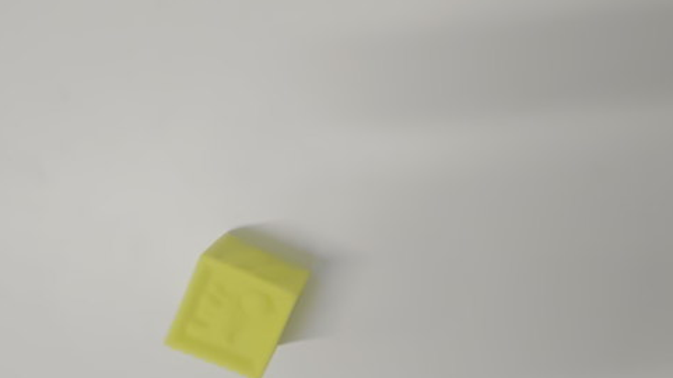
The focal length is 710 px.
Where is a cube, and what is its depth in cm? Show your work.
Position in the image: (242, 293)
Edges: (210, 361), (262, 250)
Size in the image = sqrt((262 - 210)^2 + (361 - 250)^2) = 123 px
Real size ≈ 6.9 cm
Distance = focal length * real size / size in the image = 710 * 6.9 / 123 = 39.8 cm
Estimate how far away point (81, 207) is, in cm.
40.8
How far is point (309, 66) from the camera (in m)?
0.396
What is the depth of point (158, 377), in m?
0.432
